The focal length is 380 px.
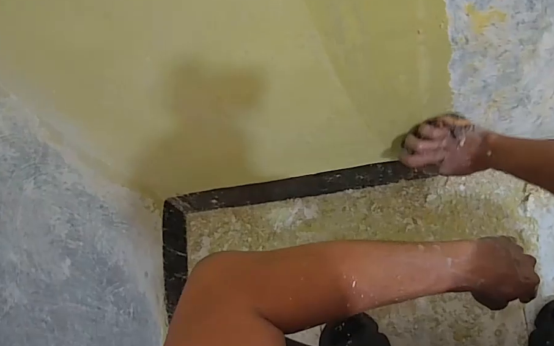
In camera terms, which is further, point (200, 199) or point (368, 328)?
point (200, 199)

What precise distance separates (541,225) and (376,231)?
33.9 cm

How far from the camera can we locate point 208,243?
2.687 ft

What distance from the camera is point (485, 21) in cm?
31.8

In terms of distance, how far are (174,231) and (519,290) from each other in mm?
679

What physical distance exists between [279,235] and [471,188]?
0.40m

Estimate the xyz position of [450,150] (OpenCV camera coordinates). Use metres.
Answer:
(0.244, -0.033, 0.490)

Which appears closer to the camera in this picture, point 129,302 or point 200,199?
point 129,302

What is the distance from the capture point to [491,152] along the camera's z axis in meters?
0.44

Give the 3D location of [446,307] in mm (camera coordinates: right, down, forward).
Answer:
(305, 258, 618)

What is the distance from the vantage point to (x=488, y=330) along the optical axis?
22.54 inches

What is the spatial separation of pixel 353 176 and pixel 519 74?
1.227 ft

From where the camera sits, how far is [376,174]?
693 millimetres

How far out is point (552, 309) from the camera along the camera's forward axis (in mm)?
519

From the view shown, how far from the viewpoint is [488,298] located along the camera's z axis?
13.21 inches

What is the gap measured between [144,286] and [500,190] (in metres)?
0.72

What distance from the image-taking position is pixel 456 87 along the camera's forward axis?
16.94 inches

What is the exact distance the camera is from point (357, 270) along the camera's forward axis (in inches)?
11.40

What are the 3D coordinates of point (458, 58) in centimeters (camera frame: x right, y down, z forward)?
(20.1, -13.3, 37.7)

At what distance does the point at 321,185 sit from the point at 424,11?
0.46 m
